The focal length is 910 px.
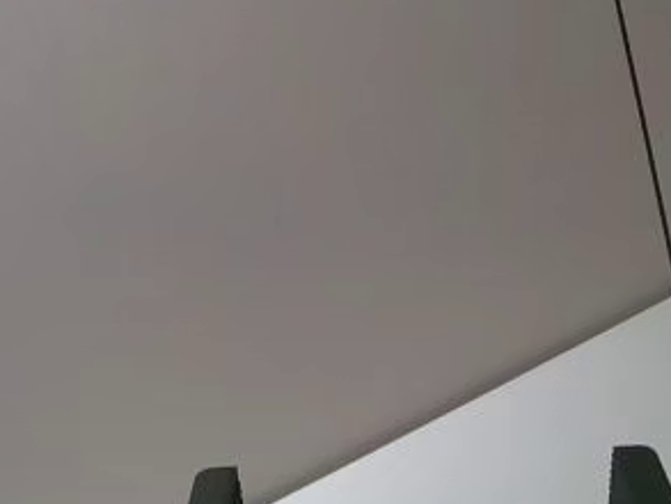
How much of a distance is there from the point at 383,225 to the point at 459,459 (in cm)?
15.2

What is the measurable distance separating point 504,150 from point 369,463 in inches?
8.73

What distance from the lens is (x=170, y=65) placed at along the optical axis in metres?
0.507

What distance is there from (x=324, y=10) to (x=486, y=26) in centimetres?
11.1

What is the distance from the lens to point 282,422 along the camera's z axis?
0.582 metres

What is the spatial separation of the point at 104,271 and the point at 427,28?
0.243m

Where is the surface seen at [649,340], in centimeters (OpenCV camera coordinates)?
(21.7, 6.1, 61.9)

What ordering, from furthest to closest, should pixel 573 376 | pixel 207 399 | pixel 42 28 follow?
pixel 573 376
pixel 207 399
pixel 42 28

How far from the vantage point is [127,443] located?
21.63 inches

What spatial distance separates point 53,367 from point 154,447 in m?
0.080

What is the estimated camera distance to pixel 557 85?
595 mm

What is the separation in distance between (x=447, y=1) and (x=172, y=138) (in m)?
0.191

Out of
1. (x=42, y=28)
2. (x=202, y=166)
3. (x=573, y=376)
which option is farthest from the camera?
(x=573, y=376)

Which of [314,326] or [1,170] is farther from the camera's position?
[314,326]

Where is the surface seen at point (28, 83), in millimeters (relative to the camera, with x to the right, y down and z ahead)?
(-164, -90, 484)

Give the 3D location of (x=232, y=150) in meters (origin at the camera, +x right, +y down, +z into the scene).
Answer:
(-0.060, -0.060, 0.530)

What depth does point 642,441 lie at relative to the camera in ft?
1.745

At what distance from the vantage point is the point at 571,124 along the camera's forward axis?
605mm

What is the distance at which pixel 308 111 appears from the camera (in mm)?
540

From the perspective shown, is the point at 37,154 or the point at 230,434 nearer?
the point at 37,154

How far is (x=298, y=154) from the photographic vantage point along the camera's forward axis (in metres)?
0.544

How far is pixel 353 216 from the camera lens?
0.566 metres

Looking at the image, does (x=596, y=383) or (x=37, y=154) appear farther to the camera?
(x=596, y=383)
